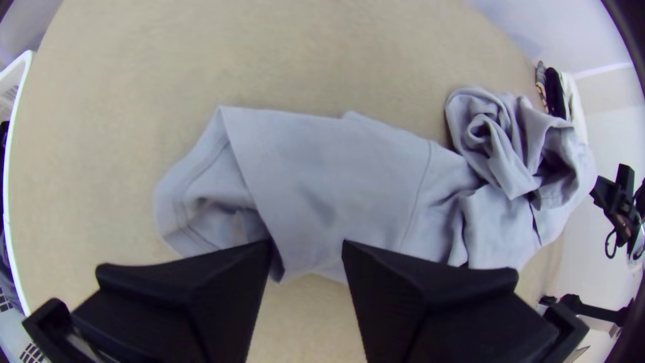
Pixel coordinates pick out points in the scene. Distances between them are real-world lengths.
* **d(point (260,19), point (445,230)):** 22.0 centimeters
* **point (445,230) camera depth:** 15.2 centimeters
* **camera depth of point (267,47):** 15.0 centimeters
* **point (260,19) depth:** 14.9 centimeters
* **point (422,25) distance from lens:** 19.7 centimeters
